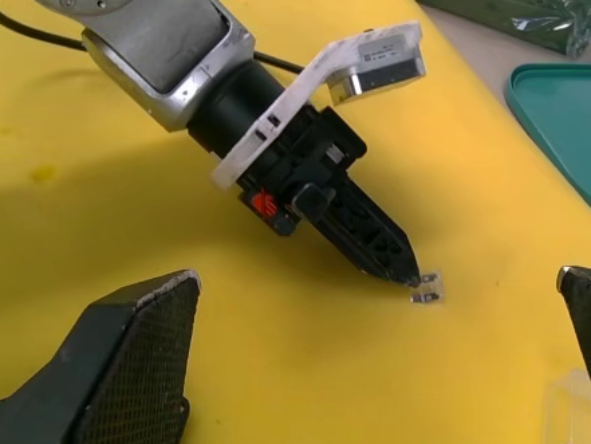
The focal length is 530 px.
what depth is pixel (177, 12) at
22.0 cm

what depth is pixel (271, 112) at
22.3 cm

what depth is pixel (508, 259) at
29.2 cm

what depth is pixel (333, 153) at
23.6 cm

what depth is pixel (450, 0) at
51.2 cm

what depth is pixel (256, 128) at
22.4 cm

